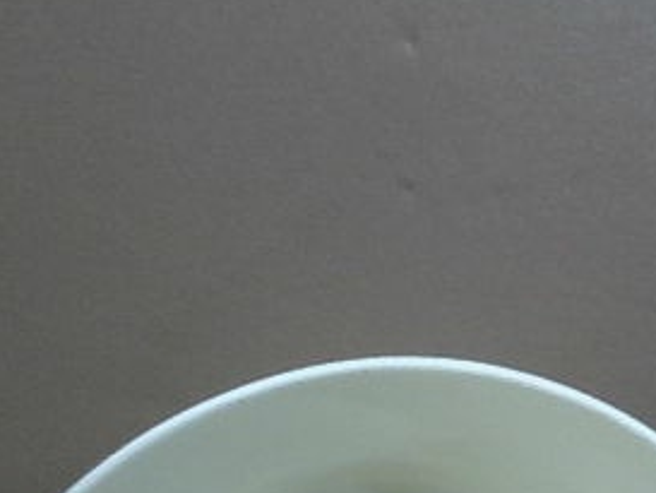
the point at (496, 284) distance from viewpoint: 202 millimetres
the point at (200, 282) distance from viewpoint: 200 millimetres
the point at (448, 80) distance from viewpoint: 213 millimetres
